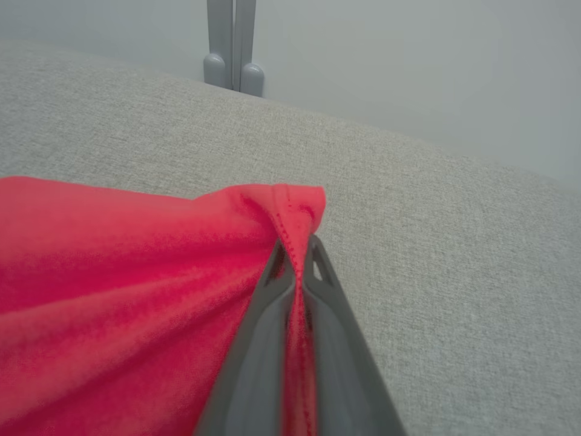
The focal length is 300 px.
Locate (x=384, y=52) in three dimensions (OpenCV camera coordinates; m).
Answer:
(0.143, -0.251, 0.451)

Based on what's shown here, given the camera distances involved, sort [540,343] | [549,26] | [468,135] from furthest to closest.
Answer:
[468,135], [549,26], [540,343]

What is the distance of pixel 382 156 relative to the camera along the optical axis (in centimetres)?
23.5

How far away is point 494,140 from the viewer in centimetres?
53.4

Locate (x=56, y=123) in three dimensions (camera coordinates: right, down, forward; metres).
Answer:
(-0.149, -0.061, 0.186)

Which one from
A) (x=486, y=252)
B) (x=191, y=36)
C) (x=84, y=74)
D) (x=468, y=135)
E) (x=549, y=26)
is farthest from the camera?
(x=468, y=135)

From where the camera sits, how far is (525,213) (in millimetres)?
232

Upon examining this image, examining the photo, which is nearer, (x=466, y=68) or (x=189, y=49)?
(x=466, y=68)

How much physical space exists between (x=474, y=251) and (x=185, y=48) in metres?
0.525

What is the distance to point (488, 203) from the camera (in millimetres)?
230

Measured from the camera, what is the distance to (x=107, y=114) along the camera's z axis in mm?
200

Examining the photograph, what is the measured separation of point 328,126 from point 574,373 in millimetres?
222

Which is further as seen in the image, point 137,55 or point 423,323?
point 137,55

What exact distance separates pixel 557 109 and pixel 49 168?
662 mm

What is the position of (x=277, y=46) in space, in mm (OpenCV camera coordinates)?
(-20, -272, 472)

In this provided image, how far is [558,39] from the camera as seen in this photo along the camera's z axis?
0.394 metres

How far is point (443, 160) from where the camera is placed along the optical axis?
0.828 ft

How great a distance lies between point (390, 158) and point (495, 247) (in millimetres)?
95

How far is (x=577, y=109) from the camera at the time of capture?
1.526 feet

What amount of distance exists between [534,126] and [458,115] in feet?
0.421

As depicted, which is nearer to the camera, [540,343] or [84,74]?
[540,343]

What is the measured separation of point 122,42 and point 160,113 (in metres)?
0.426

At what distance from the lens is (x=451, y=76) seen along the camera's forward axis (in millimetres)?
462
